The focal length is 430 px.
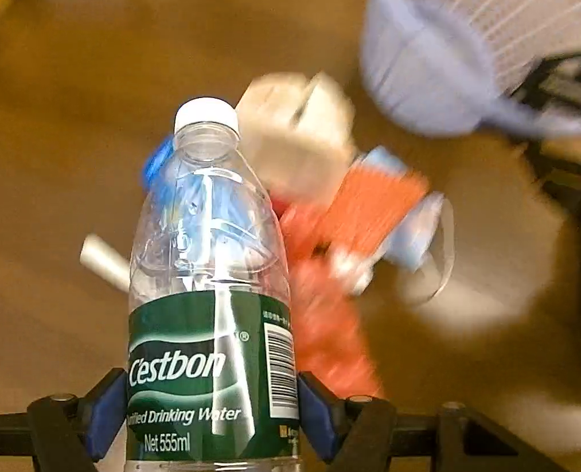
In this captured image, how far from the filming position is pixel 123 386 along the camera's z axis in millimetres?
115

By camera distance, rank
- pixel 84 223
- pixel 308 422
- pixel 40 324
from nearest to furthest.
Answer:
pixel 308 422 → pixel 40 324 → pixel 84 223

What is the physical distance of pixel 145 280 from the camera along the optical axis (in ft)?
0.431

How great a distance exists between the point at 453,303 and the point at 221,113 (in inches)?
11.13

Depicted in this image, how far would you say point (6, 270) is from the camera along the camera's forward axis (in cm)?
29.4

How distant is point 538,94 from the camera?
0.237 meters

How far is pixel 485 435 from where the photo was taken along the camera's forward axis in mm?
80

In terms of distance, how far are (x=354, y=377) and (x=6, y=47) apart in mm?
519

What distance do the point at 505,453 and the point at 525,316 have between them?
36.2 cm

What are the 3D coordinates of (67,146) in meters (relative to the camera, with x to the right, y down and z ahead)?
(-0.204, -0.089, 0.354)

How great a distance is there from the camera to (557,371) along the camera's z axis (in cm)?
36.2

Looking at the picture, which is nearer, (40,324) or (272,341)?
(272,341)

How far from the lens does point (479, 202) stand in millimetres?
424

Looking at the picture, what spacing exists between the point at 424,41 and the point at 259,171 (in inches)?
6.04

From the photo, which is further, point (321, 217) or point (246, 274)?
point (321, 217)

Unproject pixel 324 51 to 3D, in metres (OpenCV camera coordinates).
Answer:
(0.046, -0.218, 0.474)

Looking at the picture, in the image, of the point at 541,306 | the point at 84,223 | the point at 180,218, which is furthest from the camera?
the point at 541,306

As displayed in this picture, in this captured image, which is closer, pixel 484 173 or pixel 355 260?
pixel 355 260

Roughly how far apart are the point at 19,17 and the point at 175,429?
0.570 meters

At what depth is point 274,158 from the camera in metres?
0.311

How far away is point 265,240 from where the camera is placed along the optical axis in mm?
143

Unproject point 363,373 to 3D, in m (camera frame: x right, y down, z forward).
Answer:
(0.052, 0.091, 0.278)

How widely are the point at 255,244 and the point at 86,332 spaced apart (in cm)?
21.7
